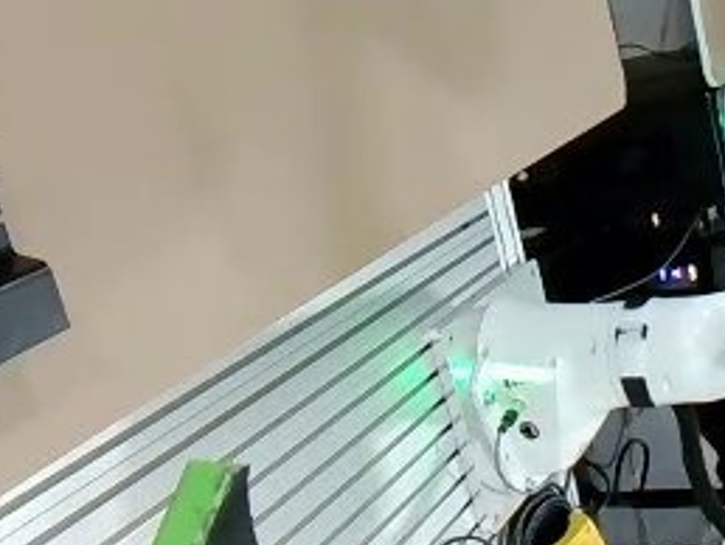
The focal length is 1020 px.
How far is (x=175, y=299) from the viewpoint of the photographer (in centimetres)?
54.0

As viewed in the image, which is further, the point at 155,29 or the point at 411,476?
the point at 411,476

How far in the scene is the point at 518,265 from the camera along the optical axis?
1169 mm

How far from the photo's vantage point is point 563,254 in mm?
2419

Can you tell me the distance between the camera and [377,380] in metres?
0.941

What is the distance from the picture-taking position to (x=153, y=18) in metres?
0.539

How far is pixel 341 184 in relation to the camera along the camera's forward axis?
2.201ft

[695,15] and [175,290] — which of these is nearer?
[175,290]

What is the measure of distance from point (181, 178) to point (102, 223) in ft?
0.207

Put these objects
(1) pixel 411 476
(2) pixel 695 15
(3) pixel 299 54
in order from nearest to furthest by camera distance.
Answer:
(3) pixel 299 54 → (1) pixel 411 476 → (2) pixel 695 15

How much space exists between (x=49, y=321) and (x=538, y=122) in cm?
60.6

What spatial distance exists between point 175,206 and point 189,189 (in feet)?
0.046

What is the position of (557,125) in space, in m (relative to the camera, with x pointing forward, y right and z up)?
(0.951, 0.185, 0.140)

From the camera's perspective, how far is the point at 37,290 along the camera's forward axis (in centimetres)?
41.2

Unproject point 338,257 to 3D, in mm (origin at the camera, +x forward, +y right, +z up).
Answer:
(662, -16, 10)

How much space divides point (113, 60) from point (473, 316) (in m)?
0.616

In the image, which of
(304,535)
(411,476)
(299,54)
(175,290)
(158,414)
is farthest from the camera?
(411,476)

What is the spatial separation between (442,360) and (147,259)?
53.2cm

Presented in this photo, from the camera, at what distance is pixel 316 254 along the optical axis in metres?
0.645

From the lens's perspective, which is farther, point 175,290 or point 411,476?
point 411,476

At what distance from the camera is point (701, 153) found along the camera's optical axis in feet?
6.485

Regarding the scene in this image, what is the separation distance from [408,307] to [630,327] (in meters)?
0.221

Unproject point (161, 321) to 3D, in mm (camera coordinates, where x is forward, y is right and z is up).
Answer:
(530, -106, -26)
